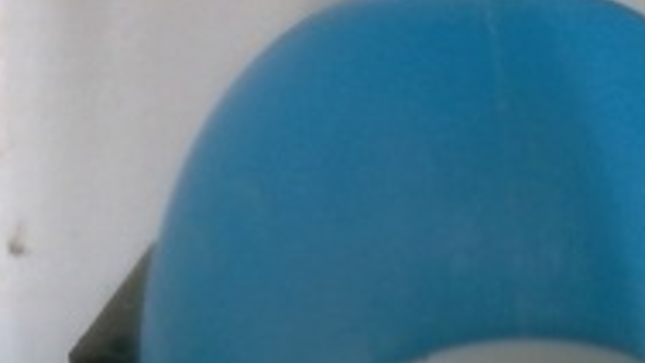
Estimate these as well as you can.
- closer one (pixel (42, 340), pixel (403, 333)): Pixel (403, 333)
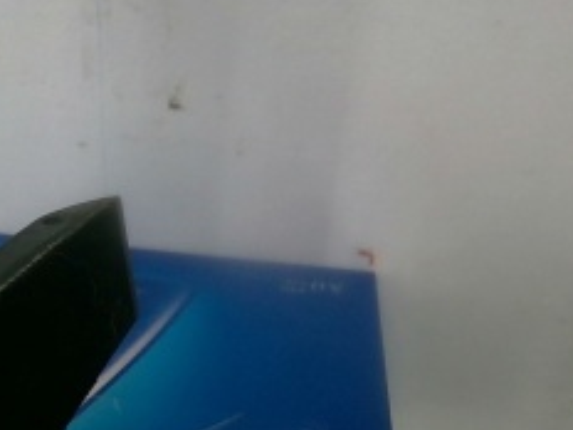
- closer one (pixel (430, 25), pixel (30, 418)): Pixel (30, 418)
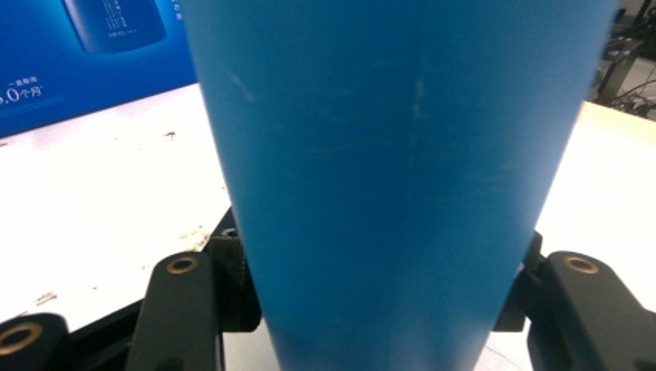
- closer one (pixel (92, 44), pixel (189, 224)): Pixel (189, 224)
